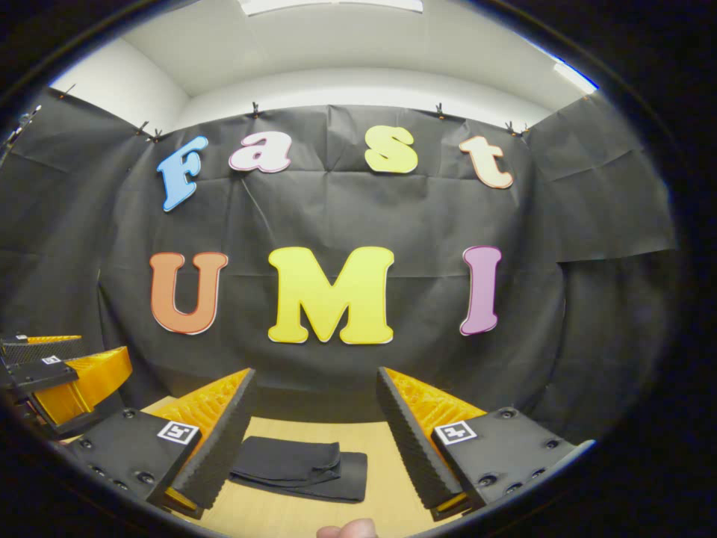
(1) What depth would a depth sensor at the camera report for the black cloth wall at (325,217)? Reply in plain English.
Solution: I'd estimate 25.9 in.
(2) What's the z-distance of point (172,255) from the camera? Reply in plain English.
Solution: Point (172,255) sits about 22.8 in away.
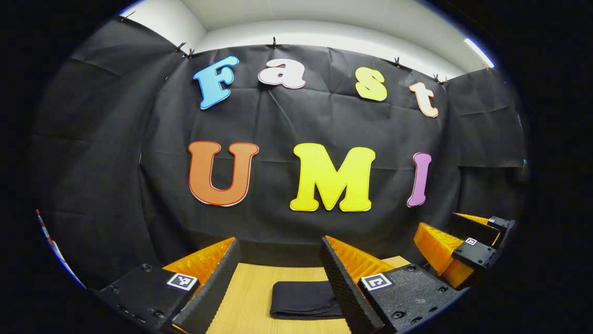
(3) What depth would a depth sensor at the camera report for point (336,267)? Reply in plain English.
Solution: I'd estimate 3.6 in.
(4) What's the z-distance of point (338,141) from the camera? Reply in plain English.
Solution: Point (338,141) sits about 25.7 in away.
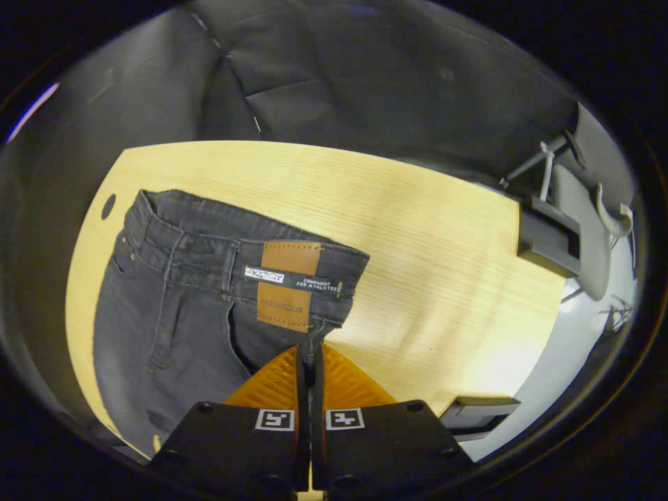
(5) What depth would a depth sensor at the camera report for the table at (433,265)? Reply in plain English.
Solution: I'd estimate 5.4 in.
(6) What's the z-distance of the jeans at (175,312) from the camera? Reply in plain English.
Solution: The jeans at (175,312) sits about 5.7 in away.
